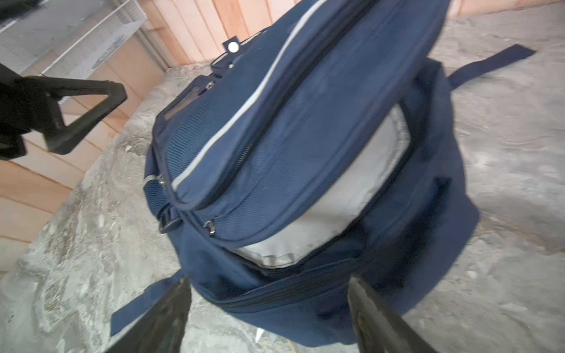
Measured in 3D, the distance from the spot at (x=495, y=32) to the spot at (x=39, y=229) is 96.8 centimeters.
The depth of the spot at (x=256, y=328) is 20.4 centimeters.
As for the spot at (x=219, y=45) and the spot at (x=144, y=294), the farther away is the spot at (x=219, y=45).
